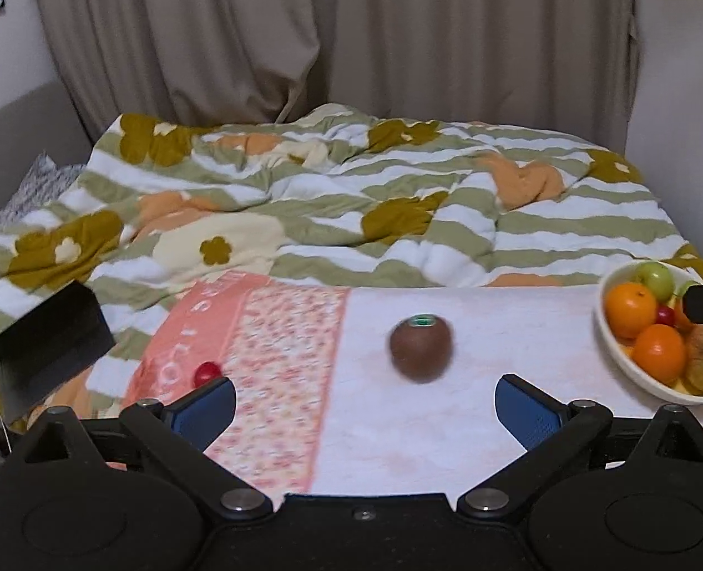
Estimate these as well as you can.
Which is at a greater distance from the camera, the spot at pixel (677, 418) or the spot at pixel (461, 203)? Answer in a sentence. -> Of the spot at pixel (677, 418) and the spot at pixel (461, 203), the one farther from the camera is the spot at pixel (461, 203).
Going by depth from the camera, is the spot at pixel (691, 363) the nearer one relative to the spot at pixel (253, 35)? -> Yes
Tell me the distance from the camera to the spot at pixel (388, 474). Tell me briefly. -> The spot at pixel (388, 474) sits 296 mm from the camera.
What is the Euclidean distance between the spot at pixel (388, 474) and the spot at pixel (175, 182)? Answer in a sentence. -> As the crow flies, the spot at pixel (388, 474) to the spot at pixel (175, 182) is 938 mm.
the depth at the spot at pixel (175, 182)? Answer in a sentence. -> The spot at pixel (175, 182) appears at a camera distance of 985 mm.
